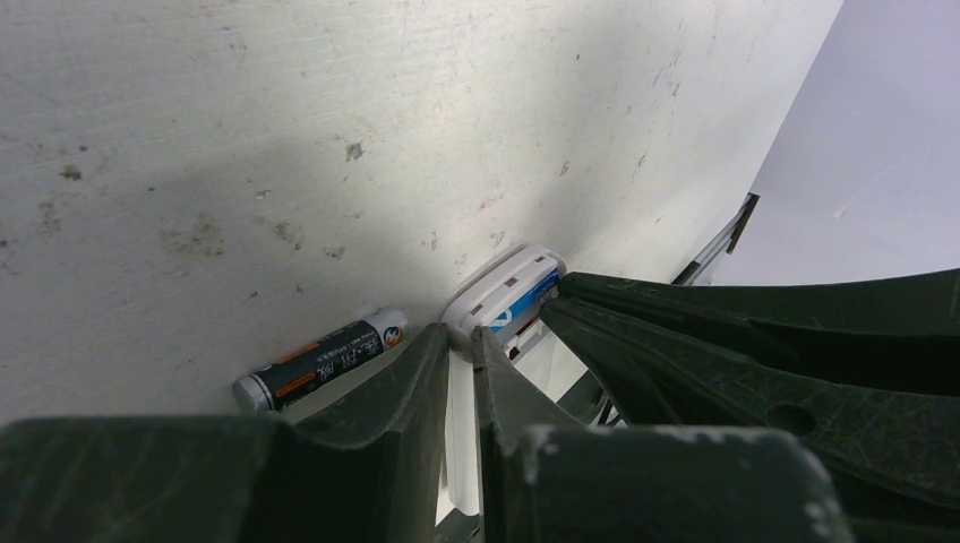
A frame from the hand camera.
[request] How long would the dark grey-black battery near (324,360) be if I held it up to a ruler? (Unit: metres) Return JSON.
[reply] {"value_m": 0.044}
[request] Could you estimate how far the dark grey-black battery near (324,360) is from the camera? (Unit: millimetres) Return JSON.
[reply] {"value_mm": 110}
